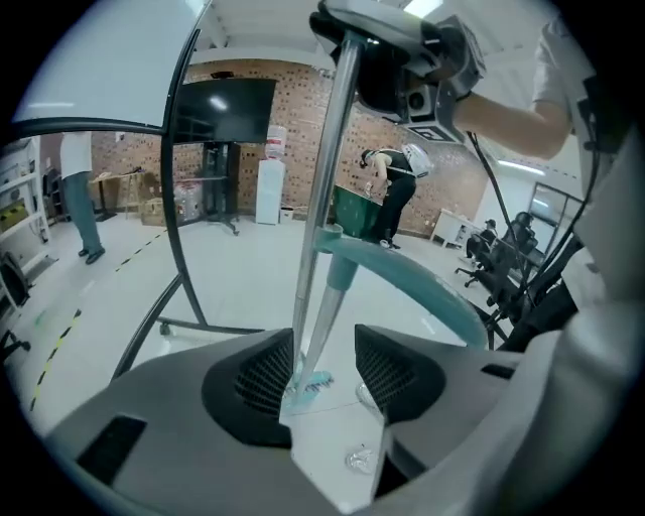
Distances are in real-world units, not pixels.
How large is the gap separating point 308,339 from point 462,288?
193.2cm

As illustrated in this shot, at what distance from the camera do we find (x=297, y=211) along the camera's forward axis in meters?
2.39

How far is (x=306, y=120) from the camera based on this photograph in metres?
1.74

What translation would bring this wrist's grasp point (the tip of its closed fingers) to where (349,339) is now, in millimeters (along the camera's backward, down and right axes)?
(-648, 408, 127)

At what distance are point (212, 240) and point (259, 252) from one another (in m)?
0.56

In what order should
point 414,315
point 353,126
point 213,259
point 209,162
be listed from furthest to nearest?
1. point 353,126
2. point 209,162
3. point 213,259
4. point 414,315

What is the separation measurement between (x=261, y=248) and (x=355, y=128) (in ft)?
7.34

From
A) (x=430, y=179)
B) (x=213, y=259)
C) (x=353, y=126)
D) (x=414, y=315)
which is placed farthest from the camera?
(x=430, y=179)

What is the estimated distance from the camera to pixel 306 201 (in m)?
2.33

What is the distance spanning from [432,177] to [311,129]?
2.62m

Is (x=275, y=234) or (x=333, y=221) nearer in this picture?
(x=275, y=234)

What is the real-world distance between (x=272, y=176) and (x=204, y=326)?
1.77m

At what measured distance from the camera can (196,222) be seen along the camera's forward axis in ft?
4.95

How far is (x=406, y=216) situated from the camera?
9.626ft

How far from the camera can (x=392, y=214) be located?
1.87 metres

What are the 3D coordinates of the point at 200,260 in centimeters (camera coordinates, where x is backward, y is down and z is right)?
(-103.6, 4.9, -101.4)

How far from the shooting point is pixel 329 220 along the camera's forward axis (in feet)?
8.39

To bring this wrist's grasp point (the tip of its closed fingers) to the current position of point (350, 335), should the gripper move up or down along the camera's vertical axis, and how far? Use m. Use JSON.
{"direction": "down", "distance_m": 0.398}

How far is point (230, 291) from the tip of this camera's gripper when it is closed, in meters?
0.98

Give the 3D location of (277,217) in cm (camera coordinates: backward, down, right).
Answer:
(-200.2, -51.4, -64.2)

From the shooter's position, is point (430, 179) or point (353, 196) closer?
point (353, 196)

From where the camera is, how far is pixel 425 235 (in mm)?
3320

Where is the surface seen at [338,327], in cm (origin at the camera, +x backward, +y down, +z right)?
(-82.0, 41.7, 7.9)

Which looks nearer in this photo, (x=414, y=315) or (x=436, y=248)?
(x=414, y=315)

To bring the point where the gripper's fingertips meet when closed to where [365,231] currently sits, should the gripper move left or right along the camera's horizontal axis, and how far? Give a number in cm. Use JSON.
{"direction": "right", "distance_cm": 58.2}

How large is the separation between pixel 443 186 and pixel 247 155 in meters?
3.97

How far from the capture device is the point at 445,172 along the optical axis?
2.61m
